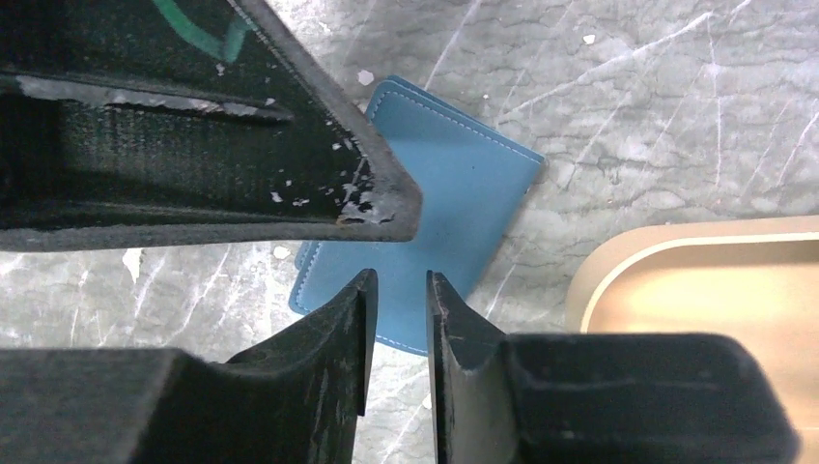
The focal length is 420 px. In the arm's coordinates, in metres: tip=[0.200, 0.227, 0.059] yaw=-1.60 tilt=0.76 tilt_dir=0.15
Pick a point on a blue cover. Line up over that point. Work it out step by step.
Blue cover: at (473, 169)
Where the gripper would land: (417, 262)
Offset right in the picture ≈ 0.024 m
Offset up in the picture ≈ 0.040 m
Picture right, in the arm's axes = (cos(yaw), sin(yaw)) = (cos(-1.60), sin(-1.60)) = (-0.029, -1.000)
Picture up, in the arm's axes = (-sin(yaw), cos(yaw)) = (1.000, -0.029)
Move = offset right × picture right + offset up × picture up = 0.024 × (-0.029, -1.000) + 0.040 × (1.000, -0.029) = (0.039, -0.025) m
Target = tip + move = (0.200, 0.227) + (0.039, -0.025) = (0.239, 0.202) m
Distance to move = √(0.039² + (-0.025)²) = 0.046 m
Lined up already (within 0.02 m)? 0.046 ≥ 0.02, so no
